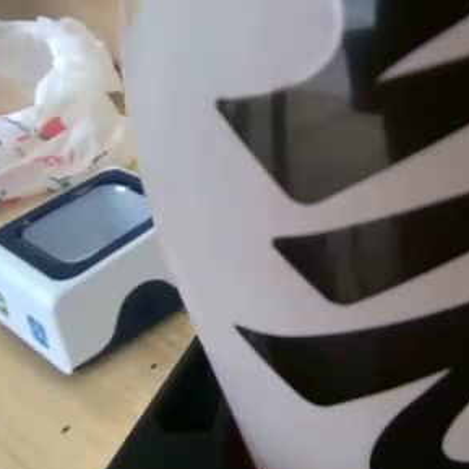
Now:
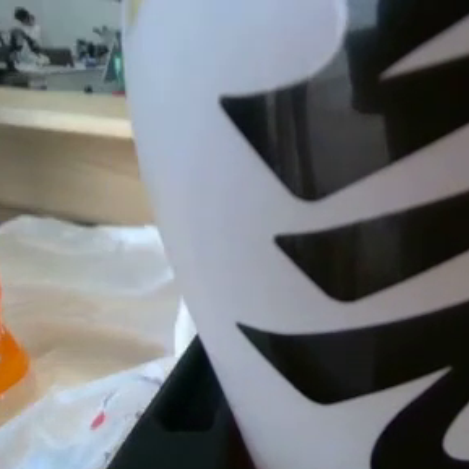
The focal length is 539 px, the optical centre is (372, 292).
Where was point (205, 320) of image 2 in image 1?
on the gripper
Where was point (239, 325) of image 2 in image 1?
on the gripper
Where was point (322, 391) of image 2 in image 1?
on the gripper
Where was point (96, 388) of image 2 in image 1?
out of view
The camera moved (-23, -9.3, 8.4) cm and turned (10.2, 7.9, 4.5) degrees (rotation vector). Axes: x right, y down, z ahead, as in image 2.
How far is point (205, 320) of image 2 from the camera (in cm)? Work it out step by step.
Same point in image 1: it moves with the camera, so can't triangulate
Depth by eye ≈ 6.8 cm
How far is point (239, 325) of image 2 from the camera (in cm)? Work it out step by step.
Same point in image 1: it moves with the camera, so can't triangulate
Depth by eye ≈ 6.2 cm
